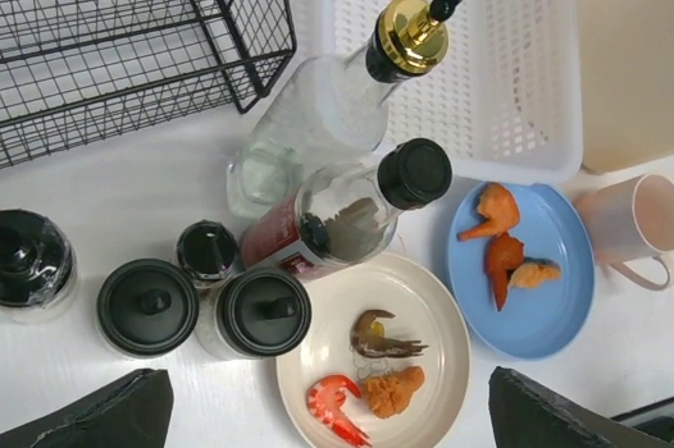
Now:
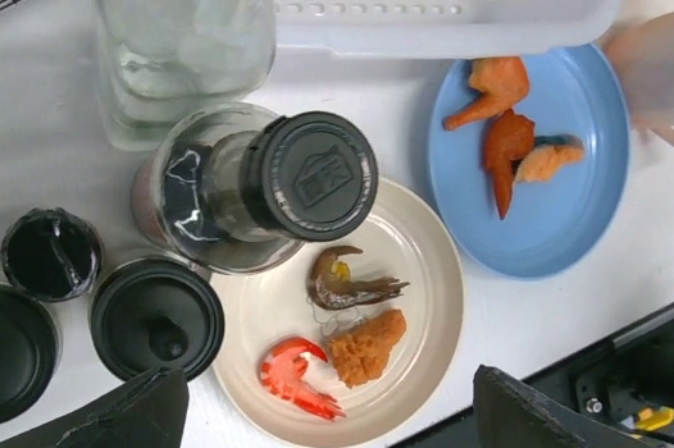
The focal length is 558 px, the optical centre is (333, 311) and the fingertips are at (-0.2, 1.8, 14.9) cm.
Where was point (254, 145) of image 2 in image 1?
[392, 153]
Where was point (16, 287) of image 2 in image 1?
[183, 266]
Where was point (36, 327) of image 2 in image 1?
[190, 293]
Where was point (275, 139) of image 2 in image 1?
[404, 149]
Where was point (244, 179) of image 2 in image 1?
[383, 169]
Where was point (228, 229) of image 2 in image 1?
[348, 221]
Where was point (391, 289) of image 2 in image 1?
[414, 348]
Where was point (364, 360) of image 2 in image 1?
[392, 394]
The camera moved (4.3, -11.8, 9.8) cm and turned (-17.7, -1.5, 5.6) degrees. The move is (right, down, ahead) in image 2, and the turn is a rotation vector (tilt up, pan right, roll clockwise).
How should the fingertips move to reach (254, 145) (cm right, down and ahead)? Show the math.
Match in image 1: (392, 153)
Lens distortion: small
Corrected for the turn = (392, 153) rotated by (17.7, 1.5, -5.6) degrees = (390, -66)
Parallax in y = -66 - 145 = -211 px
Pixels from centre = -66 - 311 = -377 px
Depth = (focal length * move down - pixels from centre * move ahead) / parallax = (558 * (-11.8) - (-377) * 9.8) / (-211) = (-6584.4 - (-3694.6)) / (-211) = -2889.8 / (-211) = 13.7 cm
Right of the camera = (x - centre x) * depth / focal length = (254 - 333) * 13.7 / 558 = -1.9 cm
Down from the camera = (y - centre y) * depth / focal length = (145 - 311) * 13.7 / 558 = -4.1 cm
Offset = (right, down, depth) - fingertips = (-1.9, -4.1, 13.7) - (-0.2, 1.8, 14.9) = (-1.7, -5.9, -1.2) cm
Between the fingers? no
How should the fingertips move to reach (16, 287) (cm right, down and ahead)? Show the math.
Match in image 1: (183, 266)
Lens distortion: small
Corrected for the turn = (183, 266) rotated by (17.7, 1.5, -5.6) degrees = (176, 99)
Parallax in y = 99 - 287 = -188 px
Pixels from centre = 99 - 311 = -212 px
Depth = (focal length * move down - pixels from centre * move ahead) / parallax = (558 * (-11.8) - (-212) * 9.8) / (-188) = (-6584.4 - (-2077.6)) / (-188) = -4506.8 / (-188) = 24.0 cm
Right of the camera = (x - centre x) * depth / focal length = (16 - 333) * 24.0 / 558 = -13.6 cm
Down from the camera = (y - centre y) * depth / focal length = (287 - 311) * 24.0 / 558 = -1.0 cm
Offset = (right, down, depth) - fingertips = (-13.6, -1.0, 24.0) - (-0.2, 1.8, 14.9) = (-13.4, -2.8, 9.1) cm
Between the fingers? no
